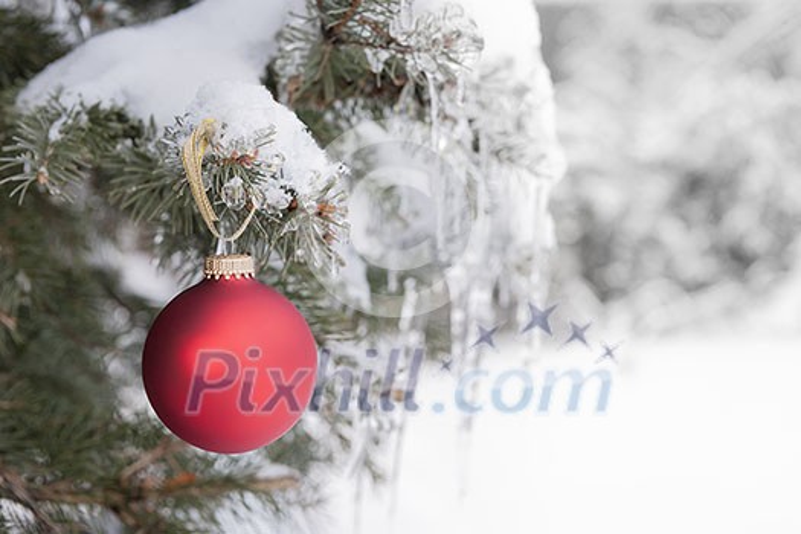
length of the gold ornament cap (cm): 2.0
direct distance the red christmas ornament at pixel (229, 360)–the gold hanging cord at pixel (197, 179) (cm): 6.9
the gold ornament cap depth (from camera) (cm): 55.7
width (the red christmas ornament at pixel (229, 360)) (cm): 6.7
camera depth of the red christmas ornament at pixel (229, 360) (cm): 54.0
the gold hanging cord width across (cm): 2.6
